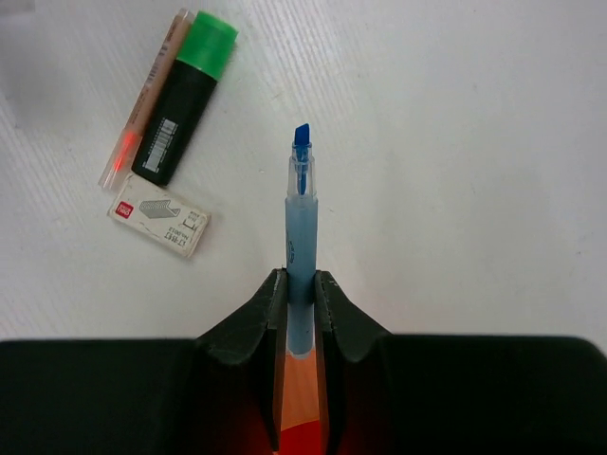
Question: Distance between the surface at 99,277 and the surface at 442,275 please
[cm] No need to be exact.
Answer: ~23 cm

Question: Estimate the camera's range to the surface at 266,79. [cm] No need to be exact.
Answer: Around 24 cm.

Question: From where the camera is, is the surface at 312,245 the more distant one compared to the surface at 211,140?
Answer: No.

